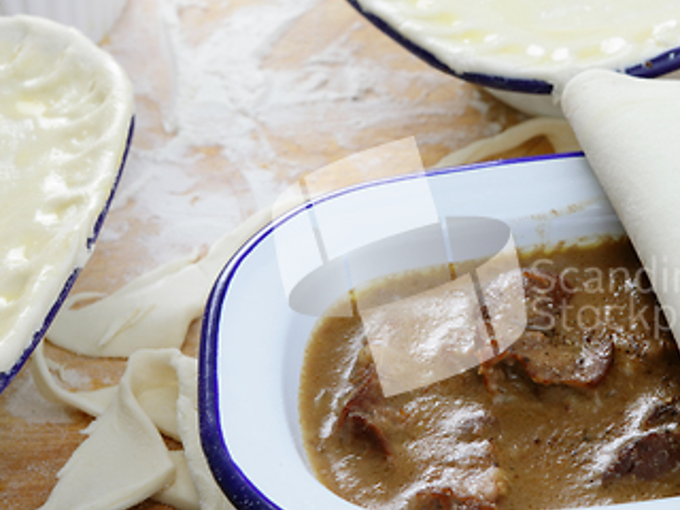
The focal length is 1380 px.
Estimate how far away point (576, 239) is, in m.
0.48
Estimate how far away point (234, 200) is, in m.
0.56
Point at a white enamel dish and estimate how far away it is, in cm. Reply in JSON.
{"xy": [277, 355], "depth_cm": 42.6}
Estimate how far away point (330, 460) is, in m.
0.41
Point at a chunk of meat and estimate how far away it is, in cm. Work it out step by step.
Location: (551, 341)
Endpoints: (523, 273), (576, 387)
Apparent size = √((576 − 523)² + (387 − 273)²) = 126 px
Actual size ≈ 4.0 cm
Depth = focal length × actual size ÷ apparent size = 1380 × 4.0 ÷ 126 = 43.8 cm
